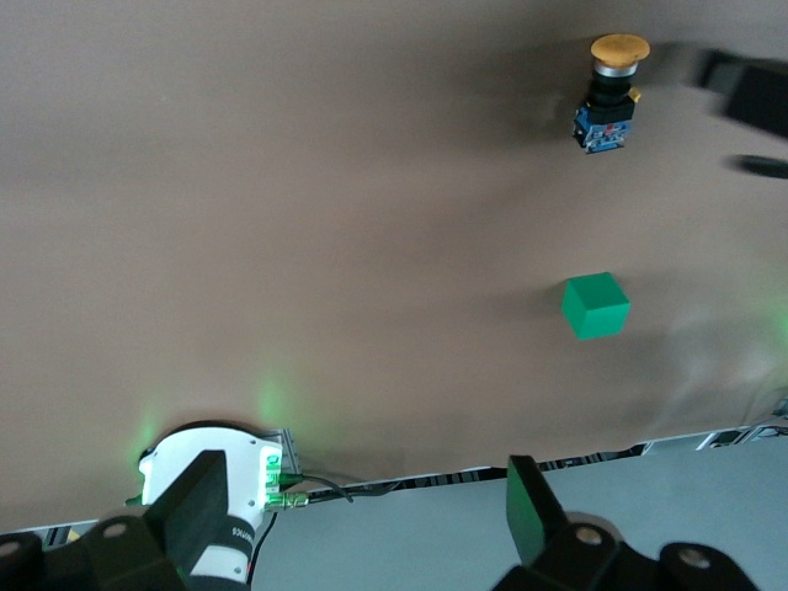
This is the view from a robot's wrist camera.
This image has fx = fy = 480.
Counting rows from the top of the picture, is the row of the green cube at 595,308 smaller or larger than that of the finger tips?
smaller
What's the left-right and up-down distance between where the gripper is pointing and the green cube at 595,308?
right by 21.7 cm / up by 2.5 cm
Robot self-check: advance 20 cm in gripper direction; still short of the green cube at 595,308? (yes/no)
yes
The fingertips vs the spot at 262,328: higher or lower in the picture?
lower
